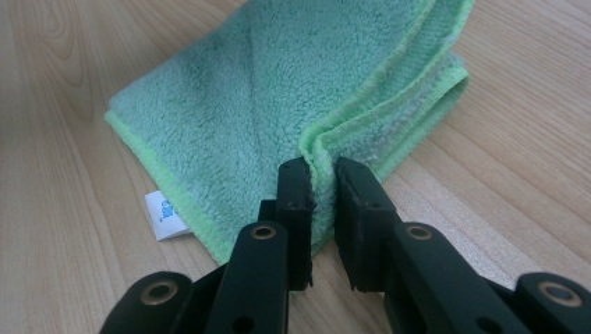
What is the depth value of the white label at x=163, y=215, in inches? Format: JSON -> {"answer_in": 5.1}
How far does the point at x=388, y=91 lie from the point of view of this shot, in inches? Format: JSON -> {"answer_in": 4.2}
Can you tell how far the point at x=393, y=317 is from the camera, in inches? Format: JSON -> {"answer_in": 2.6}
Out of the point at x=390, y=249 and the point at x=482, y=138, which is closer in? Format: JSON -> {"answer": "point at x=390, y=249"}
How far off is the white label at x=163, y=215 from the point at x=482, y=138, in inches? Format: JSON -> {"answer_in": 5.3}
distance the point at x=390, y=249 and the point at x=495, y=189
Measure in inches. Format: JSON -> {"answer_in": 2.5}
